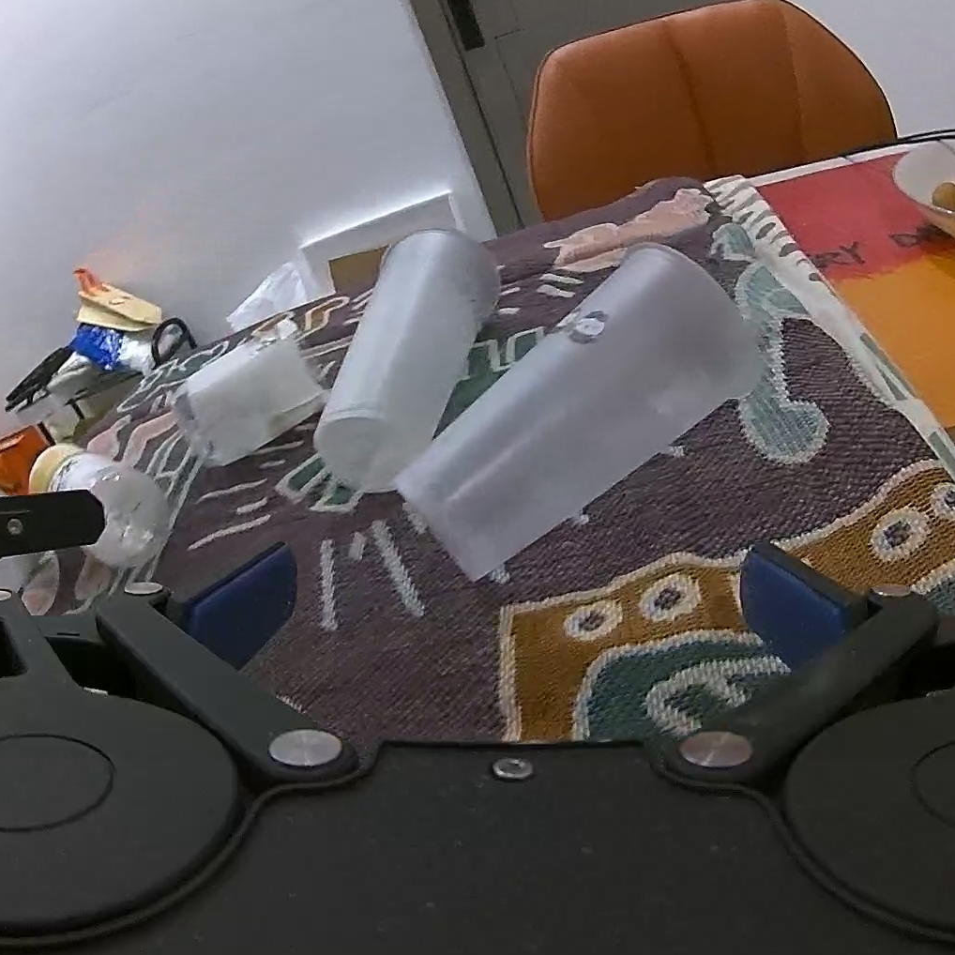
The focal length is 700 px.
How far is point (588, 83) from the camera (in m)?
0.812
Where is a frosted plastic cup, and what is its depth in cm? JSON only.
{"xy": [651, 355], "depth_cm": 27.5}
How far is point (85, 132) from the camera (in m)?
1.692
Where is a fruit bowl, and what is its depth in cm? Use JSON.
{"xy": [932, 164], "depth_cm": 44.2}
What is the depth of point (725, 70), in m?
0.807
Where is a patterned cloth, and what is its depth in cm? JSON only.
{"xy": [614, 629], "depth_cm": 23.5}
